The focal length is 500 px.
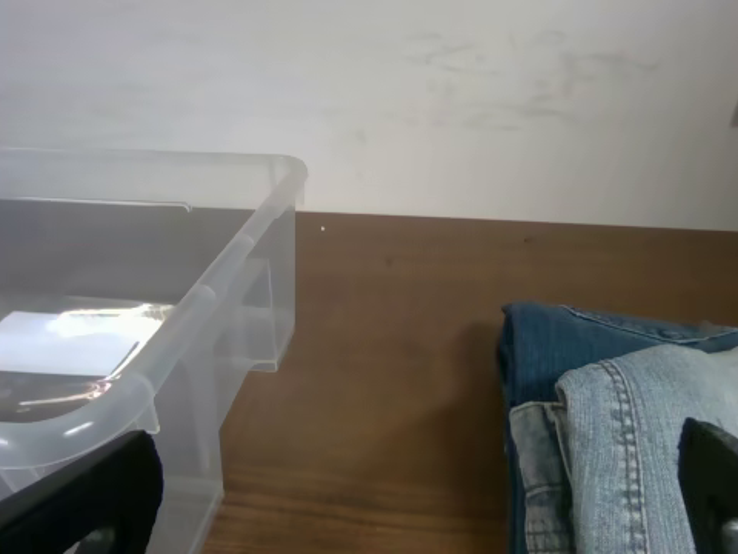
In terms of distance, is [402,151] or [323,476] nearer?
[323,476]

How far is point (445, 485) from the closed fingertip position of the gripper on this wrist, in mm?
212

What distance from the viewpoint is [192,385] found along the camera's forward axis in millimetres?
236

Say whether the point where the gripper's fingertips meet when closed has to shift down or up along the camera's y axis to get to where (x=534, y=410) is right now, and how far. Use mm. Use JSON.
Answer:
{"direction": "down", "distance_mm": 25}

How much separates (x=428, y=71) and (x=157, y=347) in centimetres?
46.2

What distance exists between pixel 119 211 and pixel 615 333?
1.234 feet

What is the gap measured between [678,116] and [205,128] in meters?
0.540

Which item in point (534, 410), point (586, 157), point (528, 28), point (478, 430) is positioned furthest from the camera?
point (586, 157)

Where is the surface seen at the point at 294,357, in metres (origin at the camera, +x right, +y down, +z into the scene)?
(-0.057, 0.062, 0.387)

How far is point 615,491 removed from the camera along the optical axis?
0.551 ft

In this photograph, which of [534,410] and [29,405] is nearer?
[534,410]

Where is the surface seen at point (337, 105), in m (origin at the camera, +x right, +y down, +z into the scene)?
(-0.035, -0.196, 0.573)

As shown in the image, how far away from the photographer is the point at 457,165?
587mm

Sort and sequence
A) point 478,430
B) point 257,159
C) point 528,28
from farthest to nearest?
point 528,28
point 257,159
point 478,430

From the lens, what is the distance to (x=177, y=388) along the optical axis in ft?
0.716

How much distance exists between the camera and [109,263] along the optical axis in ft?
1.421

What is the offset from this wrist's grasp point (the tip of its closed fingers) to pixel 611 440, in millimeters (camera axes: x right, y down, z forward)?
(82, 25, 80)

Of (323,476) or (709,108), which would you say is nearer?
(323,476)

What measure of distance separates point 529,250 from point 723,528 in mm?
485

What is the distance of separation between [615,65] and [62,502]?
58.9cm

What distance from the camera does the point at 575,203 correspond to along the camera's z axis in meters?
0.587

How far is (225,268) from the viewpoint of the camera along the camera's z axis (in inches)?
9.06

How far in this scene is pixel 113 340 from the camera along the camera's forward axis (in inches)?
15.89

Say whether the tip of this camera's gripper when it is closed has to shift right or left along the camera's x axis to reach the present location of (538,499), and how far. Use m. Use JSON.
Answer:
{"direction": "right", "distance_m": 0.064}

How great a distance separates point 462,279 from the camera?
19.10 inches

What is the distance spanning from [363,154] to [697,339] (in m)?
0.409

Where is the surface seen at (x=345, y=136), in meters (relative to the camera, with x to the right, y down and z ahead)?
(-0.027, -0.166, 0.590)
